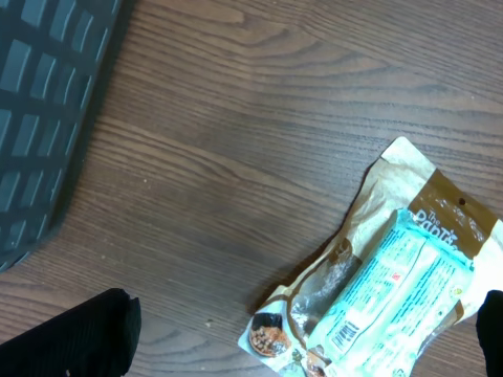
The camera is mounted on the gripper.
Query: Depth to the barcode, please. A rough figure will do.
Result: Roughly 10 in.
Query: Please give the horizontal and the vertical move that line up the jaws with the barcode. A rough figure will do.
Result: I'd say 1 in right and 5 in down.
